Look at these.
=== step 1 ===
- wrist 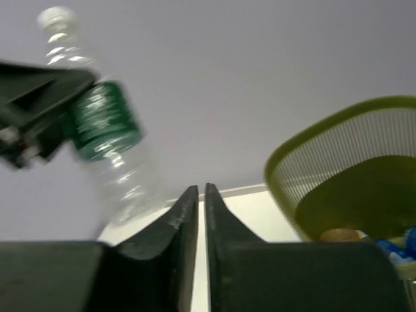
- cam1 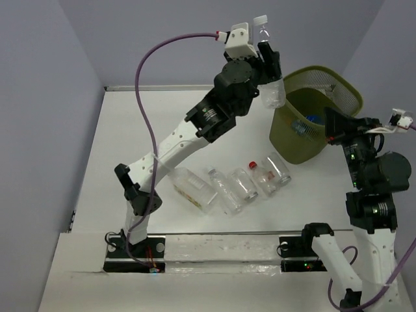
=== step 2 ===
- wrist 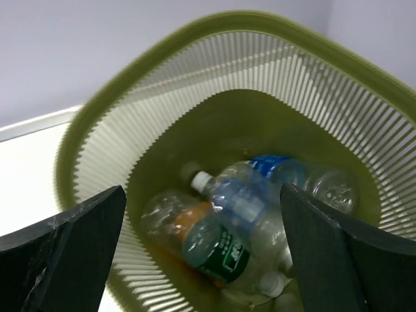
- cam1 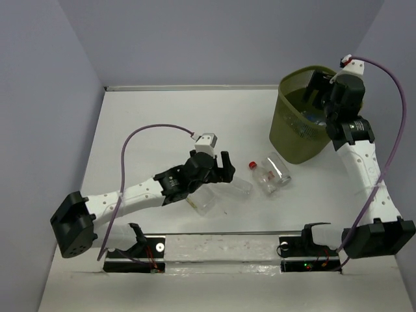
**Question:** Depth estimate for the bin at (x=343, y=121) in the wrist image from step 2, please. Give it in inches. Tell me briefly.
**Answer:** It's roughly 10.9 inches from the lens.

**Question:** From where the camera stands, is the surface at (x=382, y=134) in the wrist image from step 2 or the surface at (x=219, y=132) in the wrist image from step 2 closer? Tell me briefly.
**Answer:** the surface at (x=382, y=134) in the wrist image from step 2

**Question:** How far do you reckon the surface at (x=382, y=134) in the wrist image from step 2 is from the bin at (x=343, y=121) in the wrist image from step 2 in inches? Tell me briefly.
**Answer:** Approximately 1.6 inches.

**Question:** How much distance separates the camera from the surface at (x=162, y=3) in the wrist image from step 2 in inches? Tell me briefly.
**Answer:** Looks like 18.2 inches.

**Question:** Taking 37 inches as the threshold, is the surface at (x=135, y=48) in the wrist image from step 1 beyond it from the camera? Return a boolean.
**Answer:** False

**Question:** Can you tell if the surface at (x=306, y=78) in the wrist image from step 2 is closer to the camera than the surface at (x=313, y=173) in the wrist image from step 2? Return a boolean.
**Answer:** True

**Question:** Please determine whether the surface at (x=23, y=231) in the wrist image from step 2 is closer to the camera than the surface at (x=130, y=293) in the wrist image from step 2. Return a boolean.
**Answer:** True

